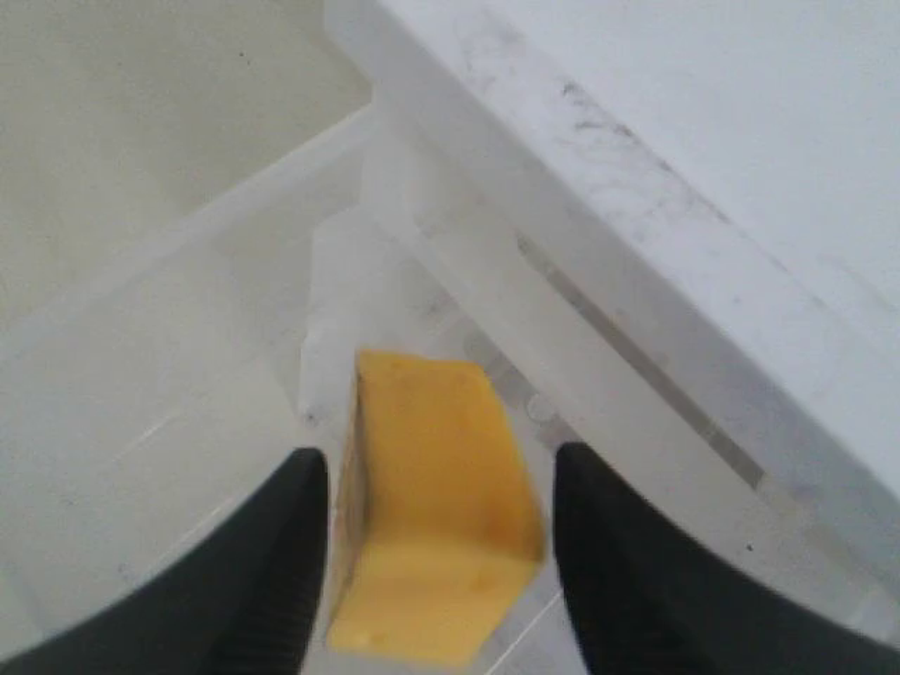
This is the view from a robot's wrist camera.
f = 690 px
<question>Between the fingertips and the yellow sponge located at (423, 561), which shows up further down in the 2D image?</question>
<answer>The yellow sponge located at (423, 561).</answer>
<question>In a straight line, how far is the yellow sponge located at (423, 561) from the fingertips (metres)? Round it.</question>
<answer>0.01 m.</answer>
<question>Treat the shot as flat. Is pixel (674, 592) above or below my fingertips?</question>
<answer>Below.</answer>
